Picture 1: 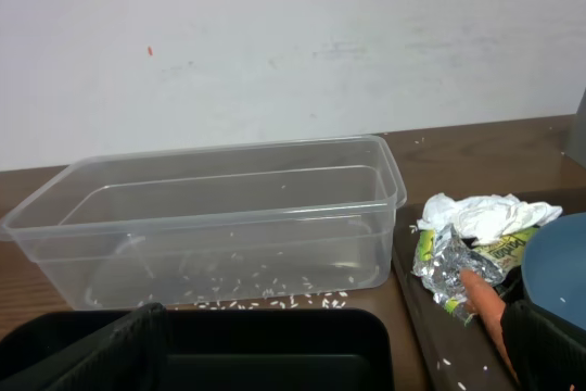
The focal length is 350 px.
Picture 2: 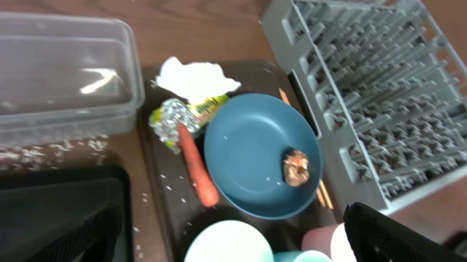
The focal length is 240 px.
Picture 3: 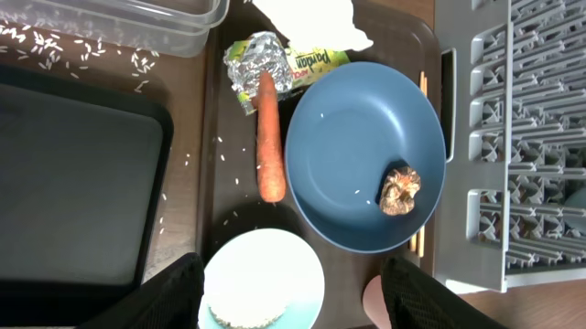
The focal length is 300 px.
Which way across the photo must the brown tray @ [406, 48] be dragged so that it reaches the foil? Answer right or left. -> left
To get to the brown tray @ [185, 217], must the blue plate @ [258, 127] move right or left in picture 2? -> left
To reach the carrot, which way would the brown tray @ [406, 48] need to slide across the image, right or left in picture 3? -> left
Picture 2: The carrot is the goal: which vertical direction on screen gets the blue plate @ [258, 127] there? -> down
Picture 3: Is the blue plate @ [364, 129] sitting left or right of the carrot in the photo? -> right
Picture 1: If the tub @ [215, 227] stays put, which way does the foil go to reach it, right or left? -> left
